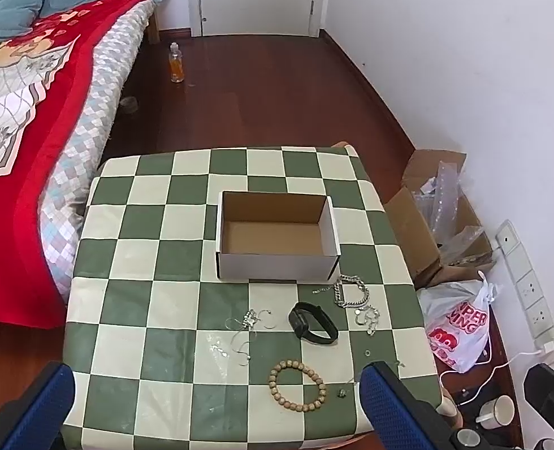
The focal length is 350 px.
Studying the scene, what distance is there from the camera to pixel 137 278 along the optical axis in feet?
1.644

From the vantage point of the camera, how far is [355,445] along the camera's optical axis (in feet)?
2.460

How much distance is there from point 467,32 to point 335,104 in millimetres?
866

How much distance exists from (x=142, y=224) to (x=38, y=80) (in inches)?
26.44

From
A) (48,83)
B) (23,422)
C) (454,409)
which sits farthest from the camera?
(48,83)

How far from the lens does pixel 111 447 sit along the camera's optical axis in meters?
0.340

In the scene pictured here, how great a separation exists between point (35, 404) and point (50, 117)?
83.6 cm

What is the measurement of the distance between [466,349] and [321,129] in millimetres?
1102

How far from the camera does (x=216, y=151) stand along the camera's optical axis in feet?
2.313

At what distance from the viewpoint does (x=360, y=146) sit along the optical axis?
151.4 centimetres

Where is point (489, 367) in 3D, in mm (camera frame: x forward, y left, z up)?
(888, -703, -418)

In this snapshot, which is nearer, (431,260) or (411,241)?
(431,260)

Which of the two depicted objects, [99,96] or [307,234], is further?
[99,96]

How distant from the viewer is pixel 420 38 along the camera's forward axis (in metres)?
1.217

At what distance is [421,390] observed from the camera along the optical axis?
442 mm

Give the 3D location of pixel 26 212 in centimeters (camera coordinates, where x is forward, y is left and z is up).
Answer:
(50.1, 44.0, 3.4)

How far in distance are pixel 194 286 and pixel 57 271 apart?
29.0 centimetres

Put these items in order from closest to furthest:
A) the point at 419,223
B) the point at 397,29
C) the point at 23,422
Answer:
1. the point at 23,422
2. the point at 419,223
3. the point at 397,29

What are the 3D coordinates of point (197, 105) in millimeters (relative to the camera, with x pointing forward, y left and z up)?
(1586, 365, 587)

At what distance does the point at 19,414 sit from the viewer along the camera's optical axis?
6.2cm

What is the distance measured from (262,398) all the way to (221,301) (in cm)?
15.5

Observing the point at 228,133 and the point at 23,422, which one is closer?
the point at 23,422

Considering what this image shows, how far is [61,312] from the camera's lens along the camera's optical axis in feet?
2.055
